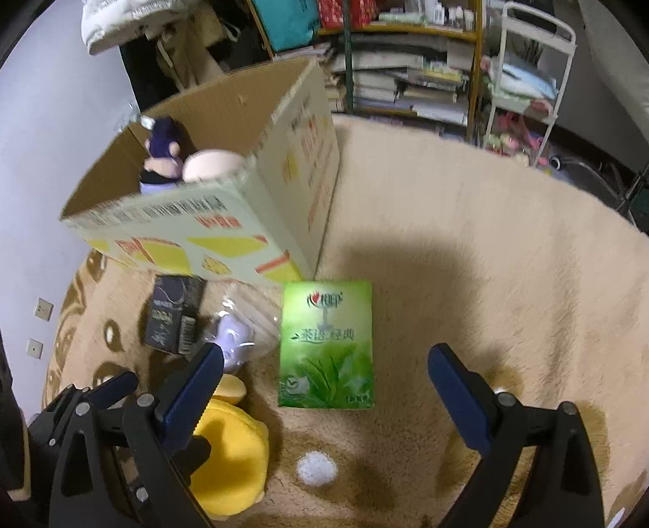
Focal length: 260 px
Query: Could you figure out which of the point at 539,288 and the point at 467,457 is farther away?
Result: the point at 539,288
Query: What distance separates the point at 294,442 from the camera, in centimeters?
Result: 14.1 cm
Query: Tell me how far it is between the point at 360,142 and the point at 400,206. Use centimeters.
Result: 9.8 cm
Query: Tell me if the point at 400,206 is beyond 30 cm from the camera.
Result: no
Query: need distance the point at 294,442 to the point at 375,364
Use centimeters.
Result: 7.6 cm
